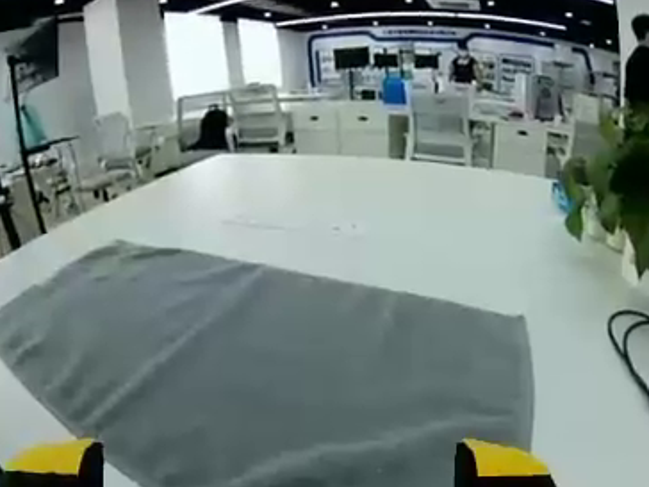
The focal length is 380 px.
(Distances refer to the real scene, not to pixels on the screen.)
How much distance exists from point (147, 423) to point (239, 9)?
279.86 inches

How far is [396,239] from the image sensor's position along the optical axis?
2.018 ft

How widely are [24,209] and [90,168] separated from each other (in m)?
1.372

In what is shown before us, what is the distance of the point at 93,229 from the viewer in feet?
2.445

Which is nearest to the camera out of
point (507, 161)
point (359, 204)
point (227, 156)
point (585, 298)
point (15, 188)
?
point (585, 298)

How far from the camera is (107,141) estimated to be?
3.146m

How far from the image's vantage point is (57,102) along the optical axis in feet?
12.431

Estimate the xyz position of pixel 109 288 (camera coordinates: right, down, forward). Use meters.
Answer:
(-0.318, 0.062, 0.491)

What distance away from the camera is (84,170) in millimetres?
2976

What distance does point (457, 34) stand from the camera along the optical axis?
5.829m

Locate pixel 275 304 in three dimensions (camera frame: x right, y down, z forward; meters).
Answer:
(-0.059, 0.073, 0.449)

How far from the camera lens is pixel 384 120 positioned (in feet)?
9.004

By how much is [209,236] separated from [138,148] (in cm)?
345.2

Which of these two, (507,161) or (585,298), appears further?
(507,161)

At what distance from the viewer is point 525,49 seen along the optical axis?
5.505 meters

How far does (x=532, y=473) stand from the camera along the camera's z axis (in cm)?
7.6

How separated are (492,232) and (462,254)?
0.122 metres

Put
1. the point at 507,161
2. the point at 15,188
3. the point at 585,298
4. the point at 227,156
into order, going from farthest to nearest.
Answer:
the point at 507,161, the point at 15,188, the point at 227,156, the point at 585,298

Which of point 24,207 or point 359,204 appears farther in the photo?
point 24,207

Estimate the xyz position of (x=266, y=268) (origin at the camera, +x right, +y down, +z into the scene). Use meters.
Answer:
(-0.083, 0.036, 0.536)

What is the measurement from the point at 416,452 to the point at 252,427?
137mm

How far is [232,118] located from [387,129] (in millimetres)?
1327

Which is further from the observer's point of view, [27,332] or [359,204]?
[359,204]
